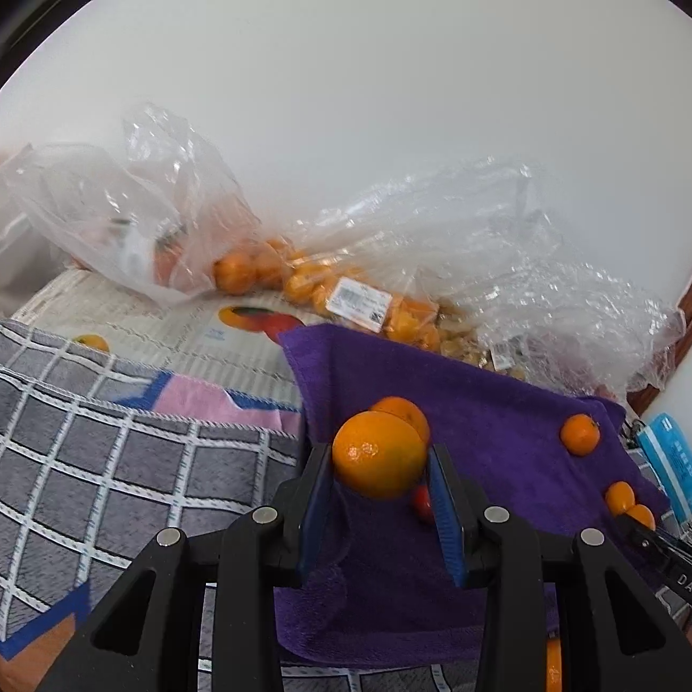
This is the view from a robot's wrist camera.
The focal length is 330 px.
Edge to edge, the large round orange seen at 377,452 spans 0.032 meters.
Ranking the purple towel seen at 380,601 and the large round orange seen at 377,452 by depth, the farther comes out as the purple towel.
